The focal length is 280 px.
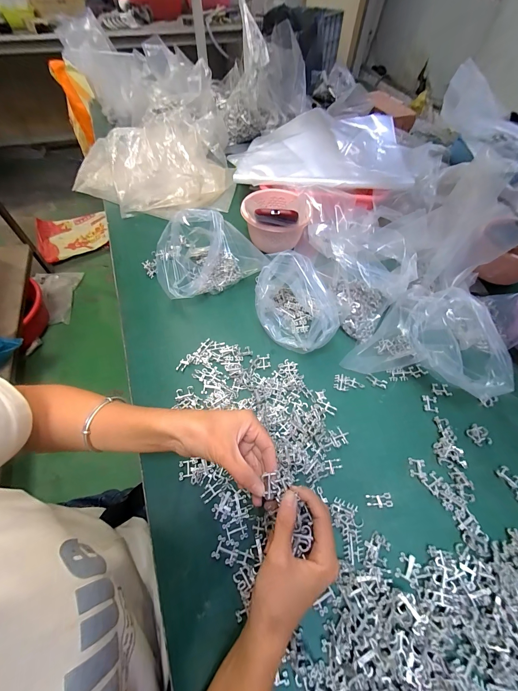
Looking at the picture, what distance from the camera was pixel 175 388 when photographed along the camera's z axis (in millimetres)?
436

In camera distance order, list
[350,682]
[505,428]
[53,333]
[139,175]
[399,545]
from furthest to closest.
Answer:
1. [53,333]
2. [139,175]
3. [505,428]
4. [399,545]
5. [350,682]

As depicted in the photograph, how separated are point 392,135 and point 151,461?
35.52 inches

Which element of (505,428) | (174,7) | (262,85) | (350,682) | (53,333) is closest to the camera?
(350,682)

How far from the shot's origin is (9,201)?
189.1cm

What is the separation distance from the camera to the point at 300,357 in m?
0.48

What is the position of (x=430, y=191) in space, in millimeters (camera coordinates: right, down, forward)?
(364, -327, 591)

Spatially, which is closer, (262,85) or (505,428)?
(505,428)

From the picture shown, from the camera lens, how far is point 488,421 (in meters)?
0.43

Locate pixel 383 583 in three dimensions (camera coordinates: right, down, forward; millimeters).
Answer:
(137, 262, 307)

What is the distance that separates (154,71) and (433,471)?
132.7 cm

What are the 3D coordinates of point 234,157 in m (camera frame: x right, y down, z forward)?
(-0.062, -0.480, 0.713)

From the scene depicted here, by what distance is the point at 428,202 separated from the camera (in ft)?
1.95

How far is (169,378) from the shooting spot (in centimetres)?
44.9

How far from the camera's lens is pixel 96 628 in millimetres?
186

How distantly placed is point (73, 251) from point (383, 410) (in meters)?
1.90

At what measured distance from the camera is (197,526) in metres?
0.34

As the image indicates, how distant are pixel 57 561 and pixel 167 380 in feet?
0.89

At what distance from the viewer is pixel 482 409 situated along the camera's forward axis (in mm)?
442

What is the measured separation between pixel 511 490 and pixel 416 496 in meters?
0.13

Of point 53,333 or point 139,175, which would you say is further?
point 53,333

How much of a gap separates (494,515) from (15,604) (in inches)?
19.46

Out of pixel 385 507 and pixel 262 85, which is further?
pixel 262 85
